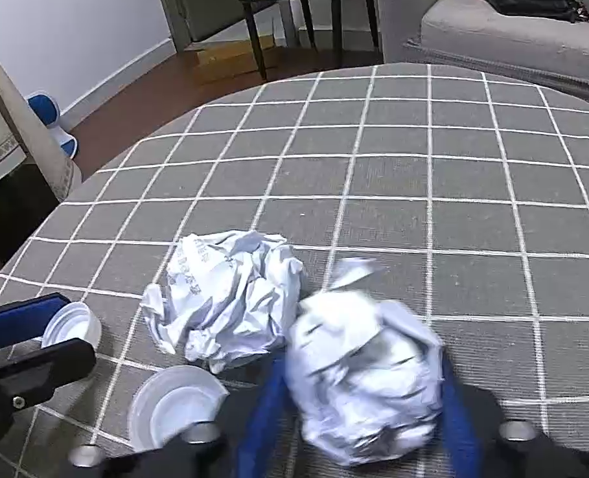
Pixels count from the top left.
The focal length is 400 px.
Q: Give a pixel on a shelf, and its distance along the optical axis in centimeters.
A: not in view
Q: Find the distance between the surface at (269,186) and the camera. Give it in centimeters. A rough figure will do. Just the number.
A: 21
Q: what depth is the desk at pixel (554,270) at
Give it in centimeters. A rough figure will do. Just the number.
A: 14
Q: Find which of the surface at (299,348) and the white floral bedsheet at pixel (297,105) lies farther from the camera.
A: no white floral bedsheet visible
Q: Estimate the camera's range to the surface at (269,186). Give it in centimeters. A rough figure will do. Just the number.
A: 21
